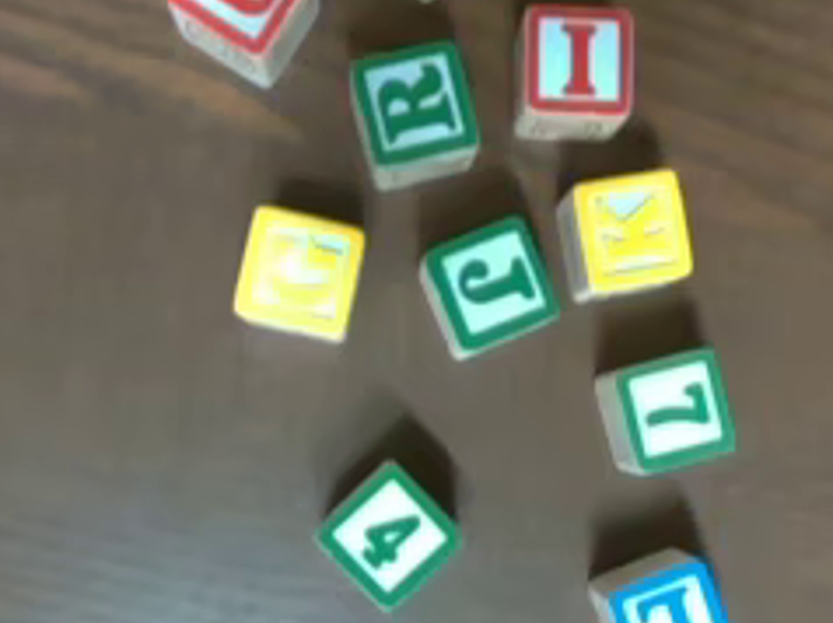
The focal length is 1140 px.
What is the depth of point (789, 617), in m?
0.359
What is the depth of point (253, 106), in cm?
33.3
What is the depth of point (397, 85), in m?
0.308
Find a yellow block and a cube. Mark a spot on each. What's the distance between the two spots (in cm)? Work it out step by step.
Yellow block: at (299, 267), depth ≈ 30.7 cm
Cube: at (663, 617), depth ≈ 32.3 cm
Difference across the image ≈ 13.9 cm
Depth difference = 32.3 − 30.7 = 1.6 cm
Distance = √(difference across the image² + depth difference²) = √(13.9² + 1.6²) = 14.0 cm
